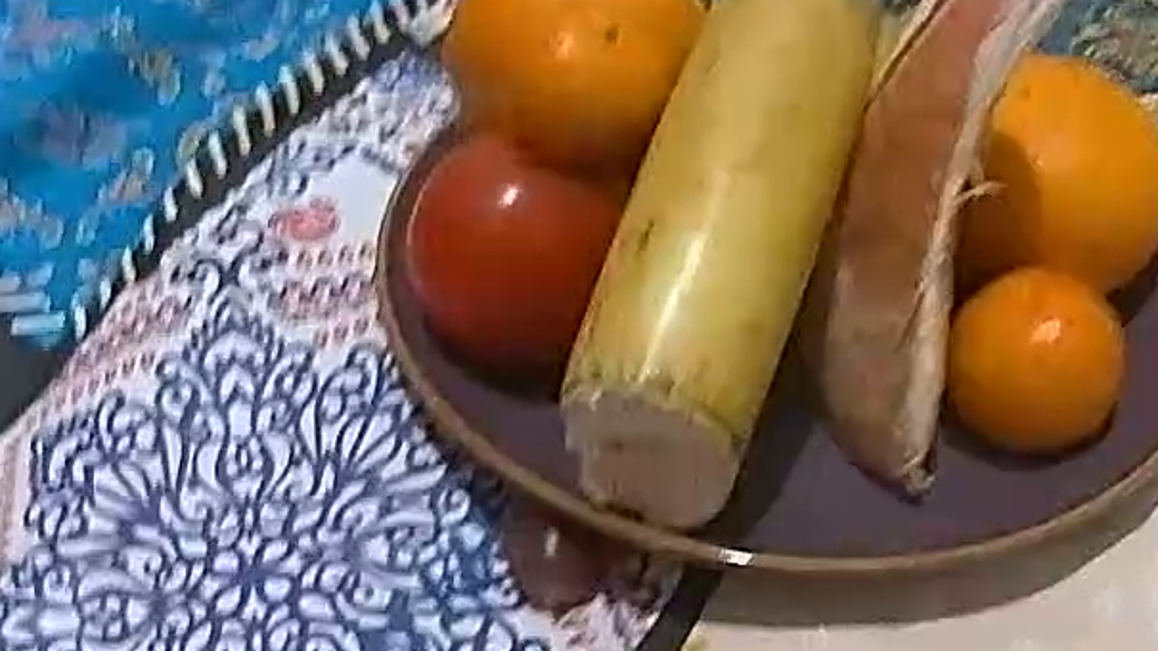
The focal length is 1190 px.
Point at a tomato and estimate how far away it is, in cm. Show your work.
Position in the image: (515, 249)
Endpoints: (459, 354), (538, 165)
Apparent size = sqrt((538 - 459)^2 + (354 - 165)^2) = 205 px
Physical size: about 4.0 cm
Depth = focal length * physical size / apparent size = 1190 * 4.0 / 205 = 23.2 cm
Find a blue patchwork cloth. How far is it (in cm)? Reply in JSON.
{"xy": [267, 560], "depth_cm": 22.7}
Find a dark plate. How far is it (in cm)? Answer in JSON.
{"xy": [1128, 441], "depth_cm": 22.4}
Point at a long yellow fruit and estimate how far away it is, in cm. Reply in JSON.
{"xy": [724, 223], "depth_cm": 19.4}
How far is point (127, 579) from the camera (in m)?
0.221
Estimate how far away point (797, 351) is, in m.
0.255
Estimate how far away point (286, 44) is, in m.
0.322
